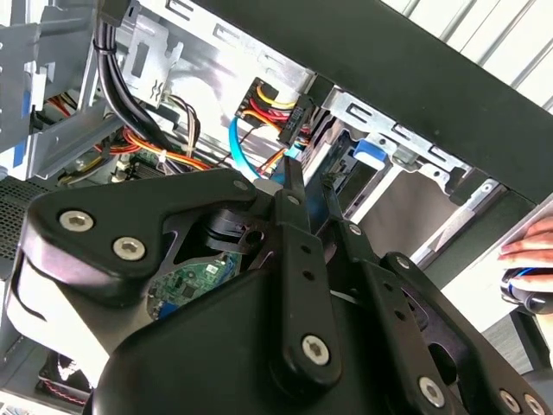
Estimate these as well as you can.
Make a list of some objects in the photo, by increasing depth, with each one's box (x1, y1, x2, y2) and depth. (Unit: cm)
- black power connector: [278, 94, 315, 148]; 15.2 cm
- black power connector: [236, 78, 278, 128]; 18.5 cm
- black cable bundle: [94, 21, 173, 150]; 20.8 cm
- orange wire: [123, 128, 211, 170]; 26.6 cm
- orange wire: [94, 144, 140, 156]; 31.4 cm
- green circuit board: [133, 150, 158, 168]; 35.2 cm
- green circuit board: [148, 253, 241, 318]; 44.8 cm

